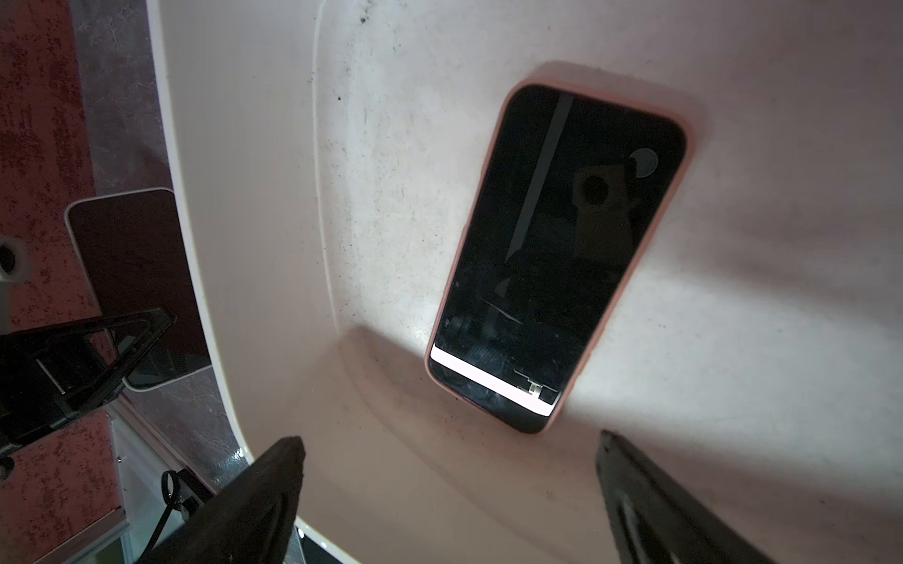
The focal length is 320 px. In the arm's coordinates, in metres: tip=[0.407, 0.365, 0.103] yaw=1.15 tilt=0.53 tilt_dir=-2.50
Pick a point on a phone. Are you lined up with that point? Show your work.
Phone: at (584, 159)
Spot straight below the gripper: (520, 349)
Offset right in the picture ≈ 0.024 m
Offset up in the picture ≈ 0.088 m
Picture right, in the arm's axes = (cos(yaw), sin(yaw)) = (cos(1.15), sin(1.15)) = (0.408, 0.913)
Picture up, in the arm's axes = (-sin(yaw), cos(yaw)) = (-0.913, 0.408)
Move = offset right · picture right + offset up · picture up = 0.024 · (0.408, 0.913) + 0.088 · (-0.913, 0.408) = (-0.071, 0.058) m
Target = tip + move = (0.407, 0.365) + (-0.071, 0.058) = (0.336, 0.423) m
Distance to move = √((-0.071)² + 0.058²) = 0.092 m
Lined up (within 0.02 m)? 0.092 ≥ 0.02, so no
